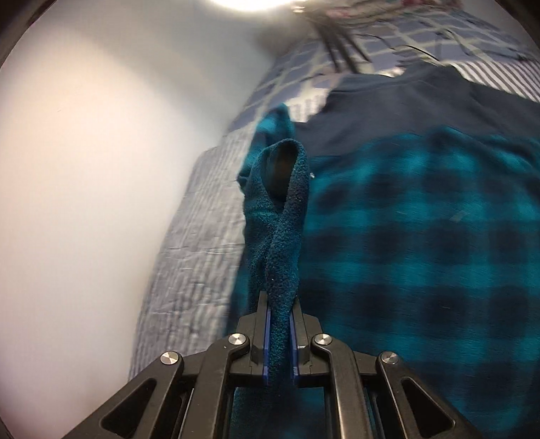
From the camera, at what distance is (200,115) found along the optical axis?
0.578m

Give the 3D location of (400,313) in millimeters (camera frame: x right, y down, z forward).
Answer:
(89, 62, 119)

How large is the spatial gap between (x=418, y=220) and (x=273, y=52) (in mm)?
1122

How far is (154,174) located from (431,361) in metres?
0.583

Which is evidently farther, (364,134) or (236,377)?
(364,134)

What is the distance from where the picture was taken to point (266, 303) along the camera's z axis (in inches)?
3.98

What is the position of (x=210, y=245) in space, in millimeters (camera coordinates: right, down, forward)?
(-93, 39, 332)

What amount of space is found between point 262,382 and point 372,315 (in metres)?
0.104

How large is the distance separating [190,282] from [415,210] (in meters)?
0.319

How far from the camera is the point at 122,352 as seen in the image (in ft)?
1.160

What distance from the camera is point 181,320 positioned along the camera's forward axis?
28.9cm

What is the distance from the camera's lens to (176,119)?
0.520 meters

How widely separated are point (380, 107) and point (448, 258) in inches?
7.97

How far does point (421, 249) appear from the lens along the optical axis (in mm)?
131

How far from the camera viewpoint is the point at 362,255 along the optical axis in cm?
16.0

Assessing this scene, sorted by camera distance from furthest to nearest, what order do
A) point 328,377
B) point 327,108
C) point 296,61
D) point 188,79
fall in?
point 296,61, point 188,79, point 327,108, point 328,377

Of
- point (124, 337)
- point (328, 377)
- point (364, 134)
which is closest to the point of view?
point (328, 377)

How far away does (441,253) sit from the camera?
0.119m

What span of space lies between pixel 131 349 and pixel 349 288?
515 mm

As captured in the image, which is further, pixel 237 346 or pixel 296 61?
pixel 296 61

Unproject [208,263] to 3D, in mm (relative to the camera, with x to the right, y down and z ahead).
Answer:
(-92, 65, 312)

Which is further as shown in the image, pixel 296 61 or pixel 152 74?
pixel 296 61

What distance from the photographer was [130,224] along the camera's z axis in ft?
1.387
